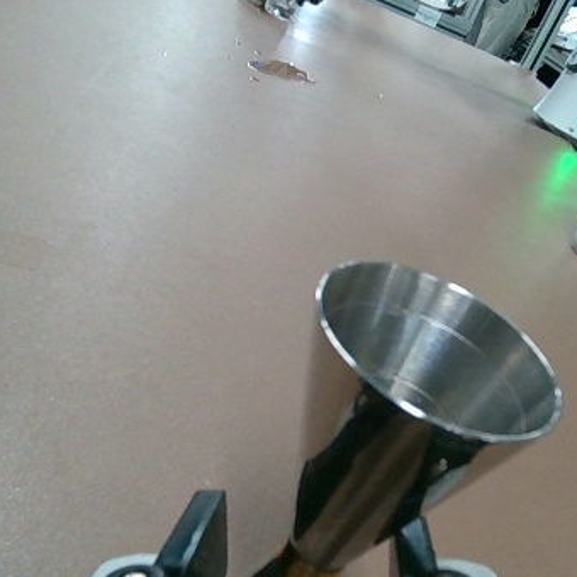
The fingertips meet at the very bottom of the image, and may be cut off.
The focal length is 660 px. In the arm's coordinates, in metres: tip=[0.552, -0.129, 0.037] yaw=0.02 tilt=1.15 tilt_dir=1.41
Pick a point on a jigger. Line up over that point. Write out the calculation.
Jigger: pixel (428, 386)
Where the gripper would land: (306, 549)
Gap right in the image ~ 0.004 m
Gap up in the image ~ -0.007 m, after correcting for the viewing angle (in raw pixels, the point is above the landing spot)
Image right, in the arm's axes = (cos(yaw), sin(yaw)) = (cos(0.02), sin(0.02)) = (1.000, 0.020)
Image up, in the arm's axes = (-sin(yaw), cos(yaw)) = (-0.020, 1.000)
Move = gap right * image right + gap up * image up = 0.004 * (1.000, 0.020) + (-0.007) * (-0.020, 1.000) = (0.004, -0.007) m
Target = tip + move = (0.552, -0.129) + (0.004, -0.007) = (0.556, -0.136) m
Distance to move = sqrt(0.004**2 + (-0.007)**2) = 0.008 m
Lined up before the move (within 0.02 m)? 0.008 < 0.02, so yes
